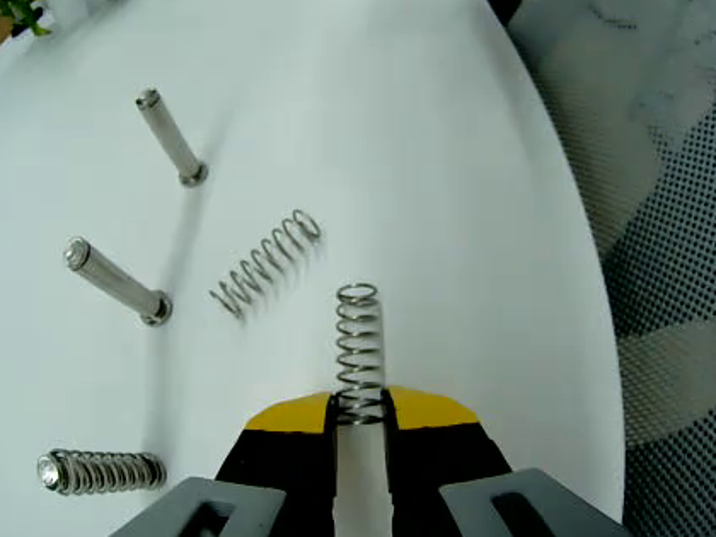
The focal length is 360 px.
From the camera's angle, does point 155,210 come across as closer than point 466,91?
Yes

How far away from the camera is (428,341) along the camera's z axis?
0.138 meters

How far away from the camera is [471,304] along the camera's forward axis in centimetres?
14.3

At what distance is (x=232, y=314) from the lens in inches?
5.81

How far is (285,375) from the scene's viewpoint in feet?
0.446

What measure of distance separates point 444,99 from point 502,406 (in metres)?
0.168

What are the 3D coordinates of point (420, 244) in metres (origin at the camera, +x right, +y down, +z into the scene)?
(0.027, -0.010, 0.156)

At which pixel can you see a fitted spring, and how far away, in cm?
[116,467], 9.4 cm

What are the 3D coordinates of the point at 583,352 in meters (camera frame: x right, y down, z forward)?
(0.095, 0.038, 0.130)

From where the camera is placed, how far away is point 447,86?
0.198 m

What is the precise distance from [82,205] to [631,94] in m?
0.348

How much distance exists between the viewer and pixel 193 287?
15.4 cm

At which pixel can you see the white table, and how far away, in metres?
[476, 150], 0.175 metres

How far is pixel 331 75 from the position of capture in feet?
0.683

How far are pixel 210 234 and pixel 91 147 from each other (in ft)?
0.489

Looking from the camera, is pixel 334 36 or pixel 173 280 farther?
pixel 334 36

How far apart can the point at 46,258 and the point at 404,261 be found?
0.710 feet

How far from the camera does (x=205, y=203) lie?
172 mm

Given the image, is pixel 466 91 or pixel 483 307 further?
pixel 466 91
